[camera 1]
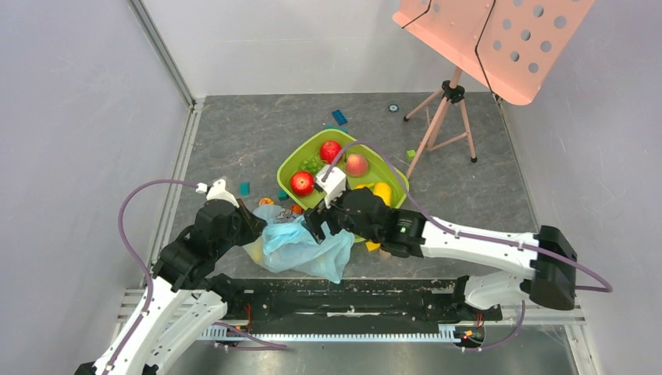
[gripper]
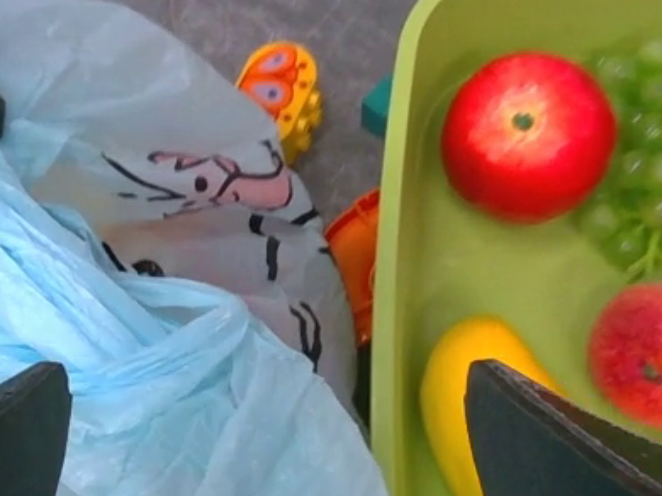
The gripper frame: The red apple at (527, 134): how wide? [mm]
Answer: about 72 mm
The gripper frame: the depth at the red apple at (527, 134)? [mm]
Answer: about 309 mm
